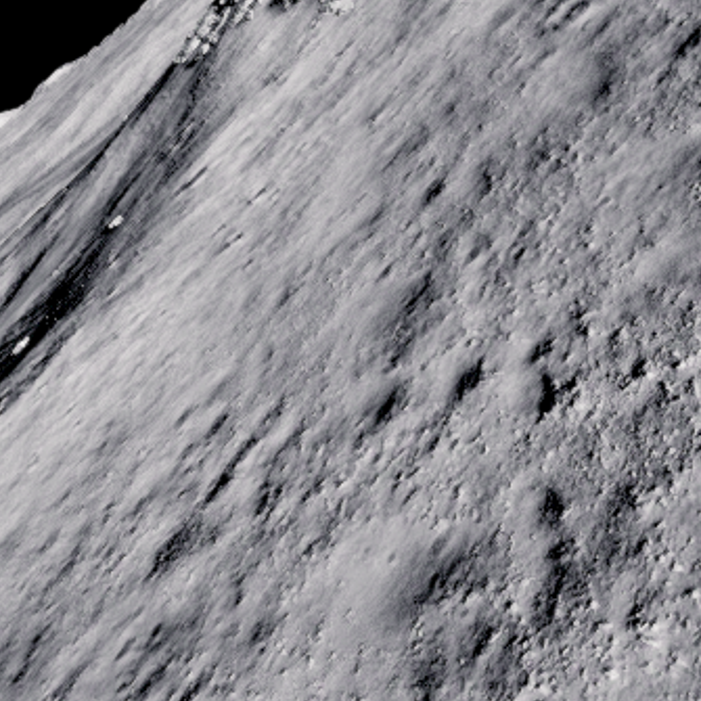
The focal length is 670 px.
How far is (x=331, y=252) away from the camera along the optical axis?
12404mm

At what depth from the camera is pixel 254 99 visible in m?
20.2

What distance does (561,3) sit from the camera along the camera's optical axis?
40.6 feet

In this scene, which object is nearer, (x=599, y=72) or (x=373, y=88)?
(x=599, y=72)

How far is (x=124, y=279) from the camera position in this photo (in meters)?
17.6

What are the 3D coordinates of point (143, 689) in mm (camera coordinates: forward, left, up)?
(8785, 2661, -4172)

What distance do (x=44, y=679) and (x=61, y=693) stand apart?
56cm

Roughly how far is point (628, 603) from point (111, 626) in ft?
22.8

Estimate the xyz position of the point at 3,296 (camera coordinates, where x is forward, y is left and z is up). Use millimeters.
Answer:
(31227, 17347, 2707)

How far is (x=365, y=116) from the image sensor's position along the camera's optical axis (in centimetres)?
1479

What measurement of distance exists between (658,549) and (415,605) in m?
2.36

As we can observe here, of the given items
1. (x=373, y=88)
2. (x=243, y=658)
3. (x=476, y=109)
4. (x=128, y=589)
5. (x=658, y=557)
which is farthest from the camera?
(x=373, y=88)

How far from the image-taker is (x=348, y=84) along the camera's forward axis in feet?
53.6

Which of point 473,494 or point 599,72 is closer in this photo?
point 473,494

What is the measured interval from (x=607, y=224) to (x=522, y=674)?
17.2ft

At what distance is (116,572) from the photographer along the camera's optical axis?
416 inches

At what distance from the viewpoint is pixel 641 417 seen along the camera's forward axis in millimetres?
7209

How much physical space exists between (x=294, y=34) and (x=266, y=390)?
14995 mm

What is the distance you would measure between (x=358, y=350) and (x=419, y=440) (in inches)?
82.6

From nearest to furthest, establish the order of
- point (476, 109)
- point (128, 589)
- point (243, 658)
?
point (243, 658) → point (128, 589) → point (476, 109)

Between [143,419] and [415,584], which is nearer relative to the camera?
[415,584]

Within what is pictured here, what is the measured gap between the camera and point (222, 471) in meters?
10.6

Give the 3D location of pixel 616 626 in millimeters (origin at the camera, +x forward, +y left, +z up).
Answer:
(6261, -2107, -2194)
